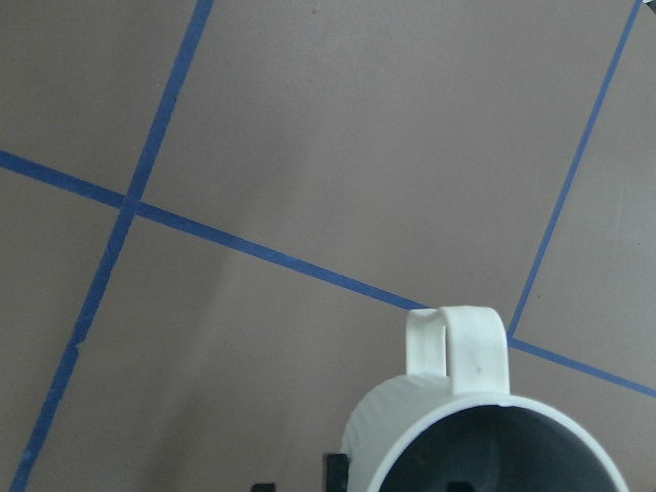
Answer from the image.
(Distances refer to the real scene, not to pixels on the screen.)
straight-line distance point column 137, row 427 to point column 397, row 332	22.9 cm
which nearer point column 453, row 377 vs point column 137, row 427	Point column 453, row 377
camera-to-point column 18, row 354 distance	31.1 cm
point column 202, row 233/point column 477, row 170 closer to camera	Point column 202, row 233
distance from camera to point column 95, row 56	30.5 cm
depth at point column 397, row 332	44.0 cm
